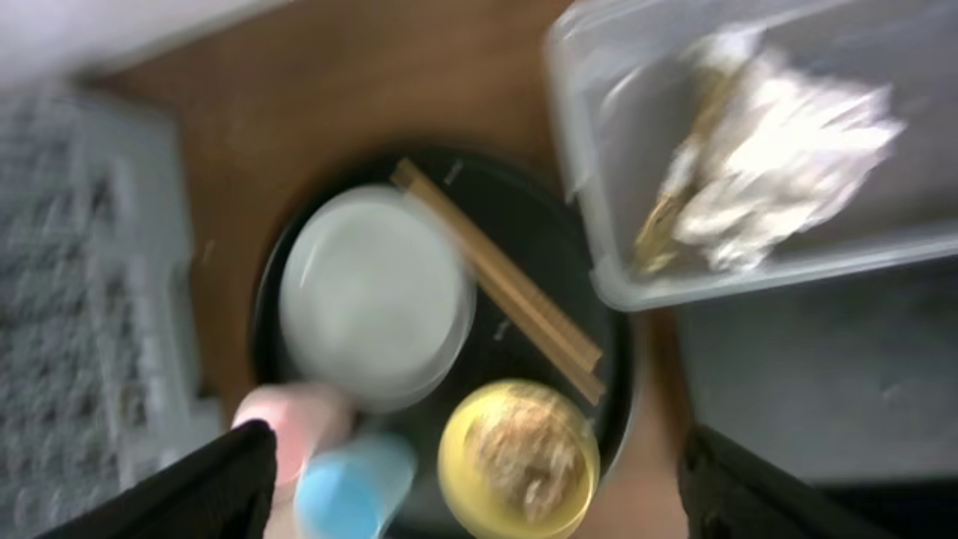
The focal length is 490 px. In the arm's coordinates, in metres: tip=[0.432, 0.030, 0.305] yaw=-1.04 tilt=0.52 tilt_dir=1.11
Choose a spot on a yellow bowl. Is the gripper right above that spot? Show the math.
Yellow bowl: at (467, 499)
Spot straight below the gripper: (591, 312)
Gap right in the image ≈ -0.093 m
Gap up in the image ≈ -0.148 m
Image right, in the arm's axes = (cos(yaw), sin(yaw)) = (cos(-1.04), sin(-1.04)) = (0.506, -0.862)
Image up, in the arm's axes = (-sin(yaw), cos(yaw)) = (0.862, 0.506)
Move = gap right × image right + gap up × image up = -0.093 × (0.506, -0.862) + (-0.148) × (0.862, 0.506) = (-0.175, 0.005) m
New position = tip + move = (0.432, 0.030) + (-0.175, 0.005) = (0.257, 0.035) m
Length of the move = √((-0.175)² + 0.005²) = 0.175 m
Lined up (within 0.02 m)? 0.175 ≥ 0.02, so no
